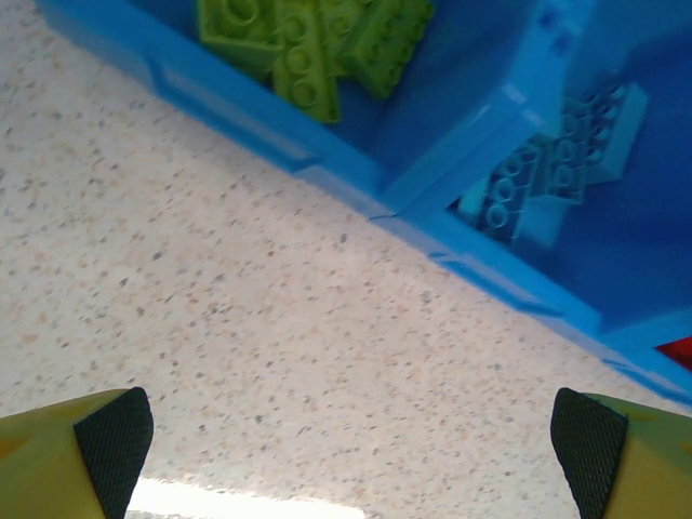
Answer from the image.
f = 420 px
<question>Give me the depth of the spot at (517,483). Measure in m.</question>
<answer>about 0.284 m</answer>
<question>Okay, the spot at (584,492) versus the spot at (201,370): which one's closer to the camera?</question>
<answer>the spot at (584,492)</answer>
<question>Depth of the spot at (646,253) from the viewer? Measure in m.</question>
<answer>about 0.237 m</answer>
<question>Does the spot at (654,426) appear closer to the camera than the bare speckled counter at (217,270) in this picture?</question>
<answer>yep</answer>
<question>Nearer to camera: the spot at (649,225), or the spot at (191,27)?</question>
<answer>the spot at (191,27)</answer>
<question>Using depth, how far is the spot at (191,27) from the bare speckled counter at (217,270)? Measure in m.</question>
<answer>about 0.117 m</answer>
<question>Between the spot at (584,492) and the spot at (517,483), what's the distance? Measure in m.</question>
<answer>about 0.239 m</answer>
